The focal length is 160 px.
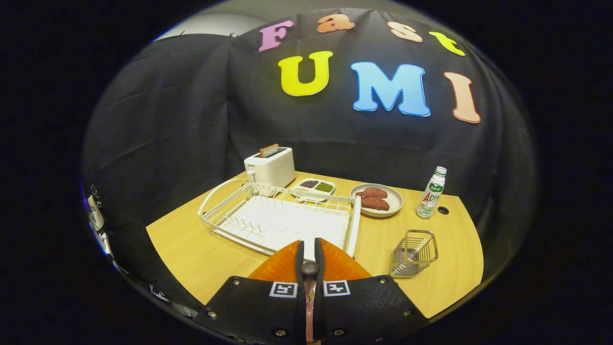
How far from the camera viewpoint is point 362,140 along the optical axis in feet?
2.28

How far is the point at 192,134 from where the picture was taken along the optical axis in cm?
74.3

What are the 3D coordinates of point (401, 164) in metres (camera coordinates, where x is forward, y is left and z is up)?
(0.653, -0.425, 0.077)

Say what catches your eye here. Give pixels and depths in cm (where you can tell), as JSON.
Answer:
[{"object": "white coated-wire dish rack", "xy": [283, 217]}, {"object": "shiny metal wire basket", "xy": [414, 254]}, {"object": "smooth white plastic toaster", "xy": [270, 167], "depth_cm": 57.2}]

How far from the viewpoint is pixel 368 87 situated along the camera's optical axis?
1.859ft

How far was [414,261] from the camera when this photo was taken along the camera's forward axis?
7.78 inches

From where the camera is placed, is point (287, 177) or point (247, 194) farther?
point (287, 177)

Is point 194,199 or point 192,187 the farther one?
point 192,187

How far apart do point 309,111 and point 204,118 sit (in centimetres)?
68.8

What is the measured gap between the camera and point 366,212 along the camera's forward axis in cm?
48.0

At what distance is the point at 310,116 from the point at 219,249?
29.94 inches

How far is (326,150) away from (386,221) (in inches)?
19.60

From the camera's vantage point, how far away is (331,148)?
778 millimetres

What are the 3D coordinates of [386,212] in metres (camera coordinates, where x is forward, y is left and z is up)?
(0.481, -0.256, -0.130)

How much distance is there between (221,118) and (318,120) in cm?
69.9

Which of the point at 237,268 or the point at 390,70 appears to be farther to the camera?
the point at 390,70

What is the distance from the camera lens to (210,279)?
227 mm

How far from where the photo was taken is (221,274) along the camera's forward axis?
0.25 meters
